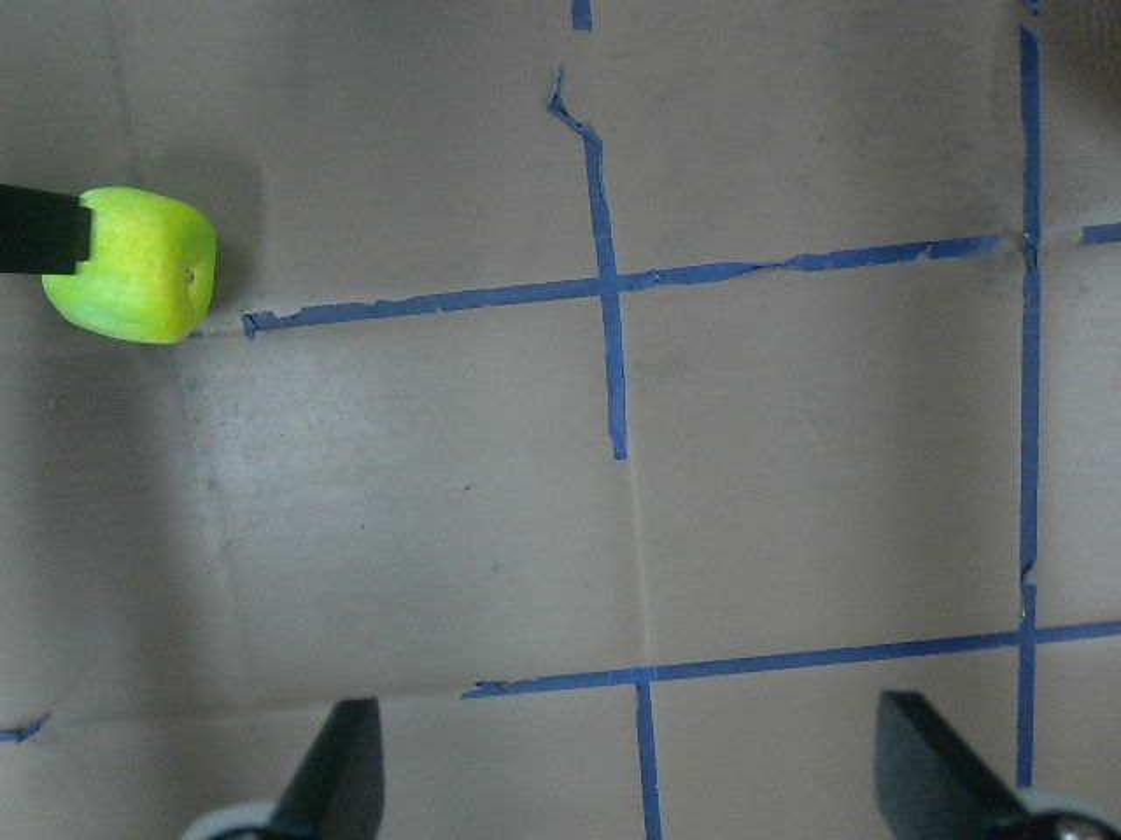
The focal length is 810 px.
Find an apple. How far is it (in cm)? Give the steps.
Pixel: (142, 287)
Edge pixels: (111, 337), (158, 196)
Apparent span = √((158 − 111)² + (337 − 196)²) = 149 px
True span ≈ 7.4 cm
Distance = focal length × true span ÷ apparent span = 810 × 7.4 ÷ 149 = 40.2 cm
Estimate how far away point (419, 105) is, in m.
0.436
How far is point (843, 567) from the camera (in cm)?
48.9
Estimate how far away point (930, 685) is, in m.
0.504
